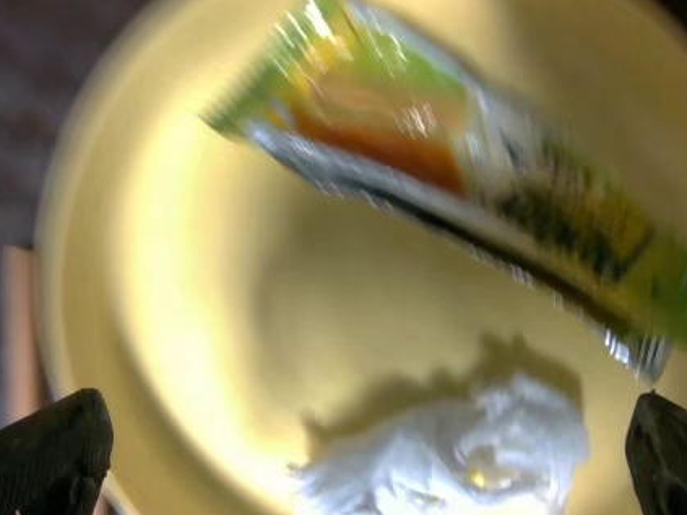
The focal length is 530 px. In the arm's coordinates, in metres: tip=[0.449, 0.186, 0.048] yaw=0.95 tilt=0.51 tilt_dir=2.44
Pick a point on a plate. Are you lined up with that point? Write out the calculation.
Plate: pixel (263, 312)
Where the gripper would land: (353, 386)
Gap right in the picture: about -0.025 m
Gap up in the picture: about 0.021 m
Picture right, in the arm's axes = (cos(yaw), sin(yaw)) = (cos(0.95), sin(0.95)) = (0.582, 0.813)
Picture up, in the arm's axes = (-sin(yaw), cos(yaw)) = (-0.813, 0.582)
Move = gap right * picture right + gap up * picture up = -0.025 * (0.582, 0.813) + 0.021 * (-0.813, 0.582) = (-0.032, -0.008) m
Target = tip + move = (0.449, 0.186) + (-0.032, -0.008) = (0.417, 0.178) m
Length of the move = sqrt((-0.032)^2 + (-0.008)^2) = 0.033 m
Lined up (within 0.02 m)? 0.033 >= 0.02, so no
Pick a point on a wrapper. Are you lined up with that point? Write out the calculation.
Wrapper: pixel (358, 103)
Where the gripper would land: (353, 386)
Gap right in the picture: about 0.001 m
Gap up in the picture: about 0.077 m
Picture right, in the arm's axes = (cos(yaw), sin(yaw)) = (cos(0.95), sin(0.95)) = (0.582, 0.813)
Picture up, in the arm's axes = (-sin(yaw), cos(yaw)) = (-0.813, 0.582)
Move = gap right * picture right + gap up * picture up = 0.001 * (0.582, 0.813) + 0.077 * (-0.813, 0.582) = (-0.062, 0.046) m
Target = tip + move = (0.449, 0.186) + (-0.062, 0.046) = (0.387, 0.232) m
Length of the move = sqrt((-0.062)^2 + 0.046^2) = 0.077 m
Lined up (within 0.02 m)? 0.077 >= 0.02, so no
